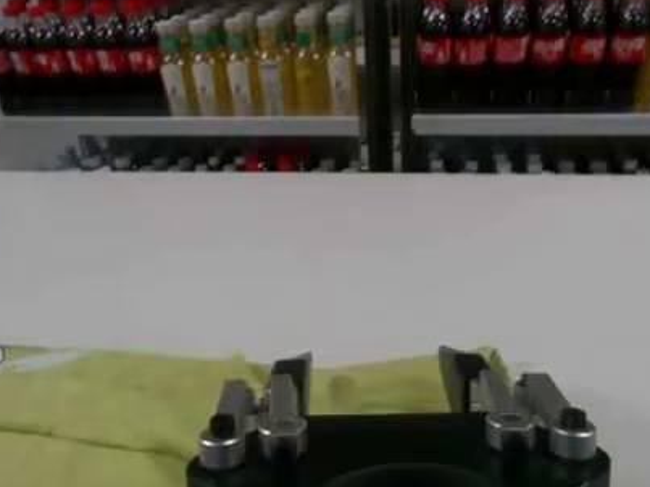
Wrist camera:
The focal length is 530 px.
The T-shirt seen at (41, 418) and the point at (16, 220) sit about 32.6 centimeters from each other.
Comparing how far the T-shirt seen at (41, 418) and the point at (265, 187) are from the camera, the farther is the point at (265, 187).
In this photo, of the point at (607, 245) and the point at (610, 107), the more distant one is the point at (610, 107).
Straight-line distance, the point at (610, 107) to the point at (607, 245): 68.4 centimeters.
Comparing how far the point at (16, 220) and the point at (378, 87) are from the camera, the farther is the point at (378, 87).
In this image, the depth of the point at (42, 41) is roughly 116.1 centimeters.
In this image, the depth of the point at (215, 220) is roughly 53.0 centimeters.
